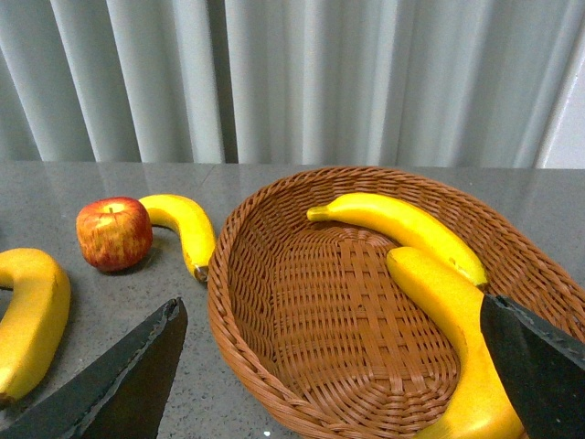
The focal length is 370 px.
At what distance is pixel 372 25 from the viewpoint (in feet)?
1.780

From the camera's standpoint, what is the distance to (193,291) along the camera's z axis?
0.342m

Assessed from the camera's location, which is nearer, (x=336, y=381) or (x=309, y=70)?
(x=336, y=381)

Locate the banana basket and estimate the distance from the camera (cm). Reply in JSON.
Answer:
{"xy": [274, 201], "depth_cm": 38.5}

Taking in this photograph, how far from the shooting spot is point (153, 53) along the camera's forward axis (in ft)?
1.885

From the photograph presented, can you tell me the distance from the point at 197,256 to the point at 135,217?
0.075 meters

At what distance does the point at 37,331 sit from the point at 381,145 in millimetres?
543

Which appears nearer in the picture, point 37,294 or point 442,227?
point 37,294

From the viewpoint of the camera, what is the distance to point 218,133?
623 mm

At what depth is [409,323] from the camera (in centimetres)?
29.0

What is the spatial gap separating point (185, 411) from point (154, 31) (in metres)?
0.552

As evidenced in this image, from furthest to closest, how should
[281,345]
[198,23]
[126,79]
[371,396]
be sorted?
[126,79]
[198,23]
[281,345]
[371,396]

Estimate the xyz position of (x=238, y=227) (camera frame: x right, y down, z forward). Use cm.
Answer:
(-4.8, 0.3, 31.8)

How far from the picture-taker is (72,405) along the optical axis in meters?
0.062

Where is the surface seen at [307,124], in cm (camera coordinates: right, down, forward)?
(2.4, -16.7, 61.2)

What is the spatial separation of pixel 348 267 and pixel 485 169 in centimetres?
40.5

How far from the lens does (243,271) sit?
29.9 centimetres

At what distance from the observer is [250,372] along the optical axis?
185 millimetres
